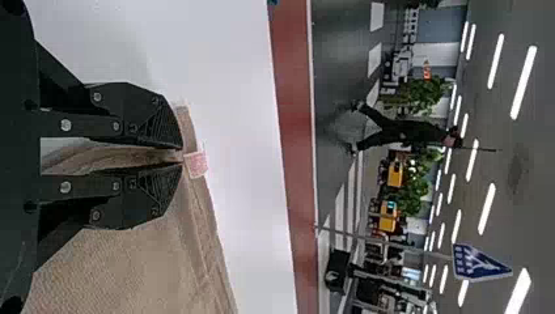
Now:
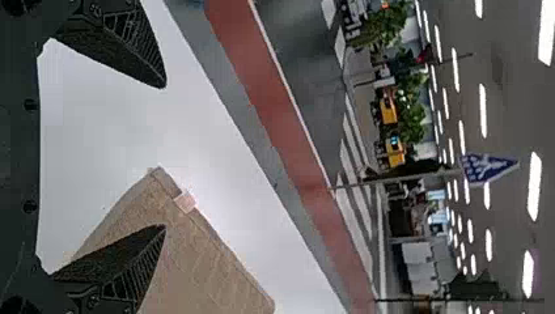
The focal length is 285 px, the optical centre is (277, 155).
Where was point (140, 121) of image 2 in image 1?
[186, 42]
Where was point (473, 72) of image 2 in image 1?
[489, 168]
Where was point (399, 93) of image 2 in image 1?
[410, 163]
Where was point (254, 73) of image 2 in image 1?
[287, 88]
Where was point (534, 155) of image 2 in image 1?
[525, 271]
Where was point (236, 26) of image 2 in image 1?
[288, 38]
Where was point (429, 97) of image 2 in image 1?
[437, 177]
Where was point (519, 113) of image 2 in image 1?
[522, 223]
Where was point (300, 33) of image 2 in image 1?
[342, 70]
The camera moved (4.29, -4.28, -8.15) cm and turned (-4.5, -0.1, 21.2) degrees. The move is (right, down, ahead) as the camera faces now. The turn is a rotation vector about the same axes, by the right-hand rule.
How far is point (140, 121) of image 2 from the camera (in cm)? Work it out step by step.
Same point in image 1: (186, 42)
Lens distortion: small
With the camera's turn undone = (186, 42) rotated by (4.5, 0.1, -21.2) degrees = (144, 58)
Disparity in y = 58 - 121 = -63 px
Pixels from centre = 58 - 155 = -97 px
Depth = (focal length * move down - pixels from centre * move ahead) / disparity = (285 * (-4.28) - (-97) * (-8.15)) / (-63) = (-1219.8 - 790.55) / (-63) = -2010.35 / (-63) = 31.9 cm
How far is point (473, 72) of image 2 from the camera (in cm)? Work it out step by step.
Same point in image 1: (489, 168)
Lens distortion: small
With the camera's turn undone = (489, 168) rotated by (4.5, 0.1, -21.2) degrees = (478, 68)
Disparity in x = 478 - 473 = 5 px, too small to triangulate
Depth by eye: about 628.3 cm
